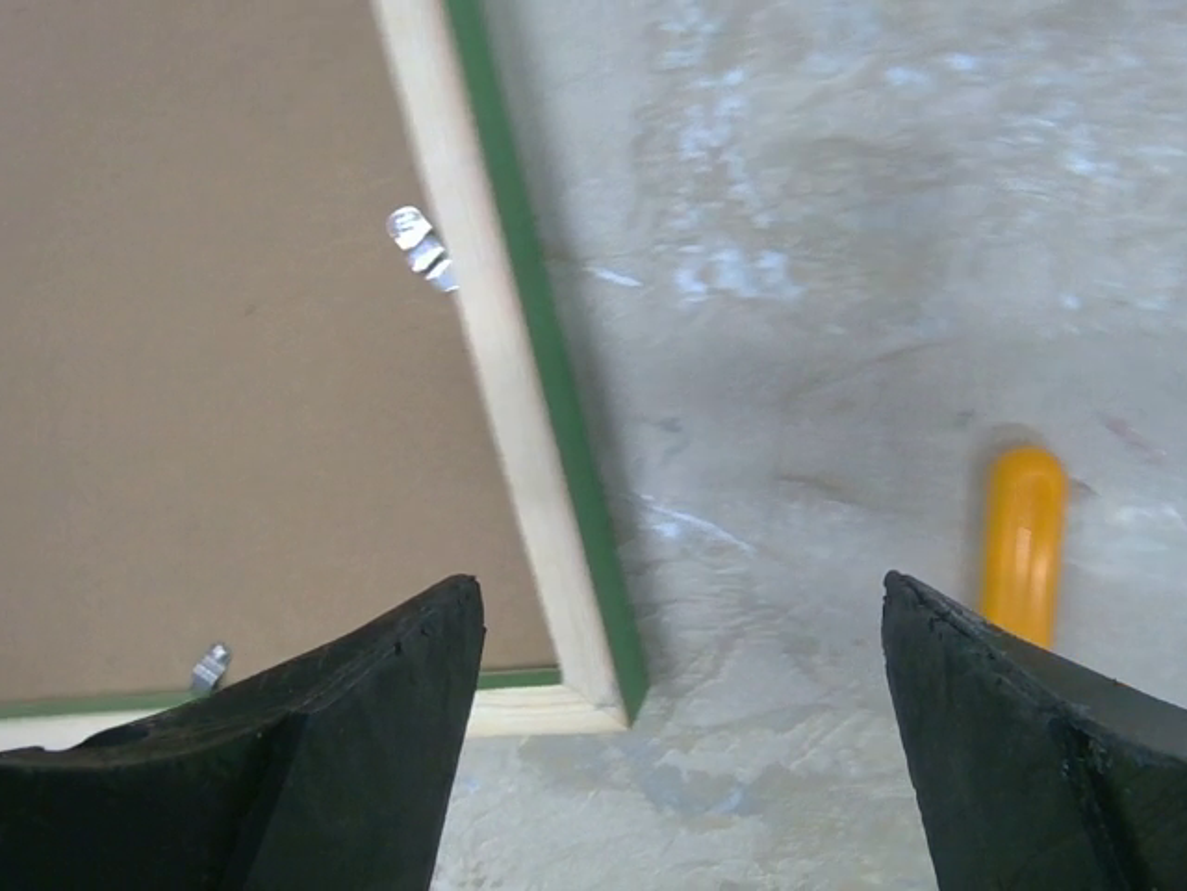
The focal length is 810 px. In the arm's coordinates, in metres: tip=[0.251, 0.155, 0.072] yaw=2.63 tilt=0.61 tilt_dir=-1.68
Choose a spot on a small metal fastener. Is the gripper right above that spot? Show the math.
Small metal fastener: at (410, 227)
Where the gripper would land: (744, 503)
Offset right in the image ≈ -0.078 m
Offset up in the image ≈ 0.067 m
Image right, in the arm's axes = (cos(yaw), sin(yaw)) = (cos(2.63), sin(2.63)) = (-0.872, 0.490)
Image up, in the arm's axes = (-sin(yaw), cos(yaw)) = (-0.490, -0.872)
Move = offset right × image right + offset up × image up = -0.078 × (-0.872, 0.490) + 0.067 × (-0.490, -0.872) = (0.035, -0.097) m
Target = tip + move = (0.251, 0.155) + (0.035, -0.097) = (0.286, 0.058) m
Length of the move = √(0.035² + (-0.097)²) = 0.103 m
Lined up (within 0.02 m)? 0.103 ≥ 0.02, so no
